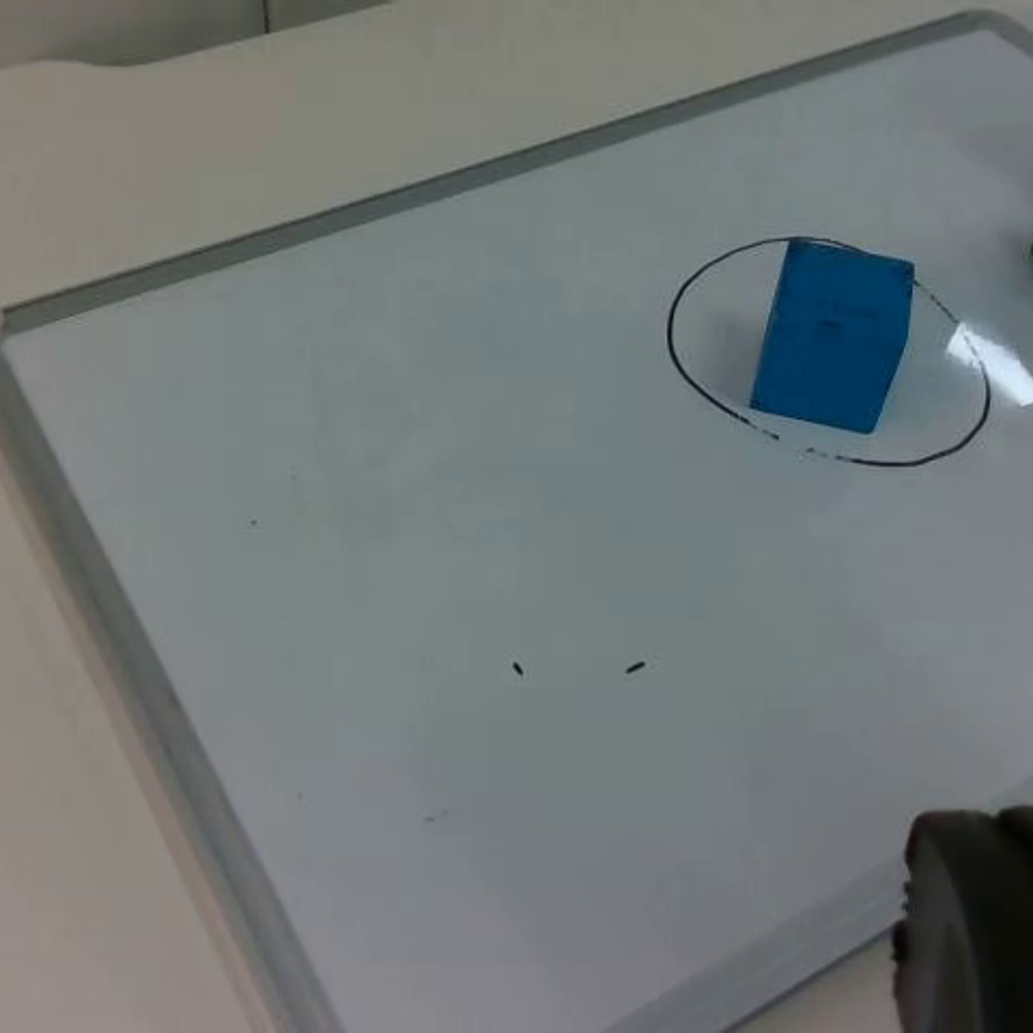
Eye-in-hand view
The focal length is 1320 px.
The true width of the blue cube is 1.9 in.
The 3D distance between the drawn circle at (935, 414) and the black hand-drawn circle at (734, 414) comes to 3.2 in.
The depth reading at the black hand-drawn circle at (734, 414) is 21.1 in.
